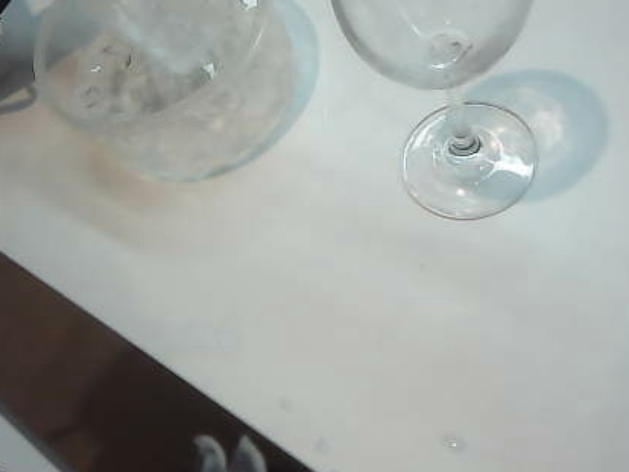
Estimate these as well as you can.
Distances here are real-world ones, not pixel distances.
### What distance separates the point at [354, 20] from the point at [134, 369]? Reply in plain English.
The Euclidean distance from the point at [354, 20] to the point at [134, 369] measures 0.248 meters.

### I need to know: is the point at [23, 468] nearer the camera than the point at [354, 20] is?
nope

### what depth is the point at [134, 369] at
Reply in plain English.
The depth of the point at [134, 369] is 0.400 meters.

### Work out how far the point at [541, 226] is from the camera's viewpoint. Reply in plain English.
Seen from the camera, the point at [541, 226] lies at a depth of 0.362 meters.

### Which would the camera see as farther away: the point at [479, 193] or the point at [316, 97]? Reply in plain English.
Ranking the point at [479, 193] and the point at [316, 97] by depth, the farther comes out as the point at [316, 97].

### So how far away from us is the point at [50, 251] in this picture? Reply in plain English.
The estimated depth of the point at [50, 251] from the camera is 0.452 meters.

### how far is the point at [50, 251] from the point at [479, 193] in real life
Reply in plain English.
The actual distance between the point at [479, 193] and the point at [50, 251] is close to 0.275 meters.

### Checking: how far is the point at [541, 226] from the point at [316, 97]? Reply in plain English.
The distance of the point at [541, 226] from the point at [316, 97] is about 0.161 meters.

